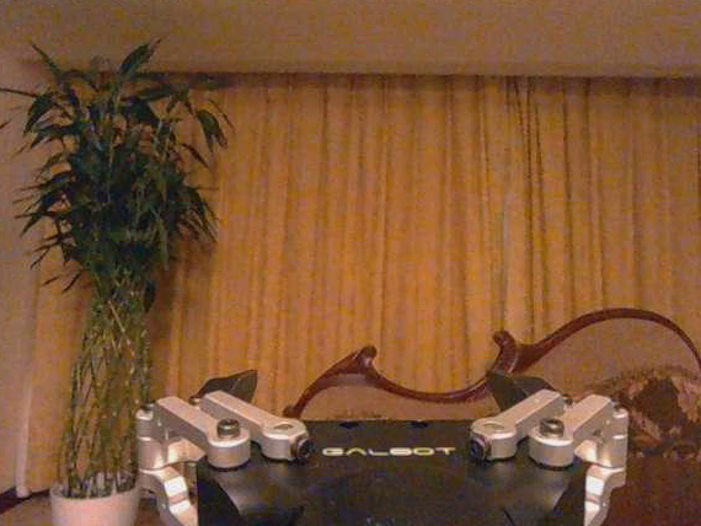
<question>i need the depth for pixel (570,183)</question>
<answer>About 2596 millimetres</answer>
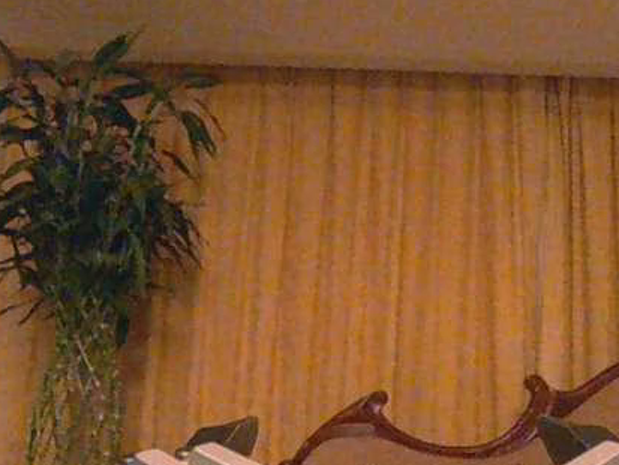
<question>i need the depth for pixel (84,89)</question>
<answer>About 2114 millimetres</answer>
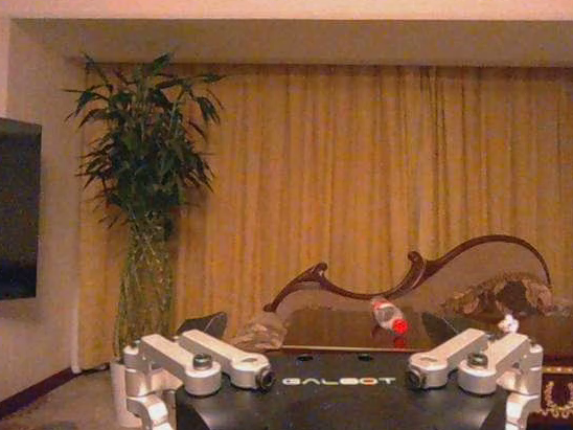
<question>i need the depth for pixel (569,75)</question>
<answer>About 2988 millimetres</answer>
